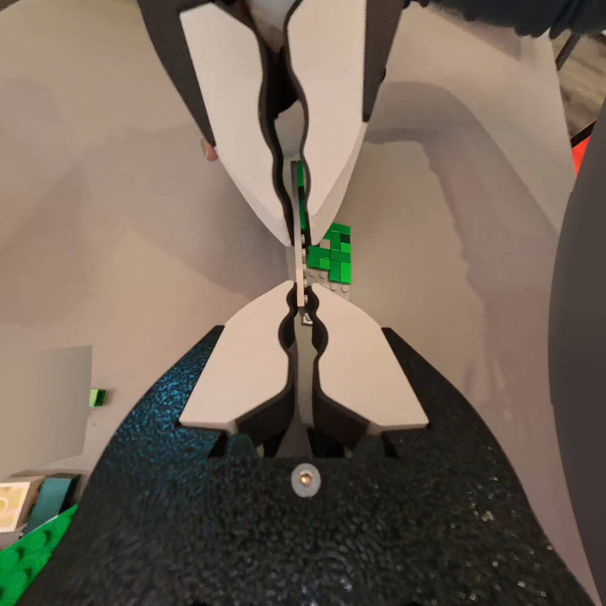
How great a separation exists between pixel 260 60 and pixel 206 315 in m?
0.122

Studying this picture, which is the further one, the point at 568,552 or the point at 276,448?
the point at 568,552

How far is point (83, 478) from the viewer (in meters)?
0.116

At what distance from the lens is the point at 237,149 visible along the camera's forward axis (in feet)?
0.357

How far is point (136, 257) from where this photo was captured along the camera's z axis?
0.510 ft

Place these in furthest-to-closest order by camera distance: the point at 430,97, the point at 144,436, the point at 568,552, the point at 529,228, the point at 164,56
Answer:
the point at 430,97, the point at 529,228, the point at 568,552, the point at 164,56, the point at 144,436

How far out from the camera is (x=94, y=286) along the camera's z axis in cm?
14.4

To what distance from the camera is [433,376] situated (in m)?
0.076

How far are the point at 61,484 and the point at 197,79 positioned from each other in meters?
0.175

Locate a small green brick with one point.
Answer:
[97, 397]

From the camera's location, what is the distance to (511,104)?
1.111 ft

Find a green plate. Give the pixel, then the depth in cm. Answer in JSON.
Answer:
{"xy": [29, 557], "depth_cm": 9.7}

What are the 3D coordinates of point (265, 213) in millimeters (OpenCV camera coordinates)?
(-18, -43, 123)

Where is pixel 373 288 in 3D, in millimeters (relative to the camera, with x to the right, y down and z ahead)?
(53, -11, 190)

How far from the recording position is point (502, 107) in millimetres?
330

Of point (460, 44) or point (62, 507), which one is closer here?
point (62, 507)

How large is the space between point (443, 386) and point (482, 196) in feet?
0.883

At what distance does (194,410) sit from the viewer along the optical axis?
66 millimetres

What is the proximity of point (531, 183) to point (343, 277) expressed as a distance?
11.00 inches
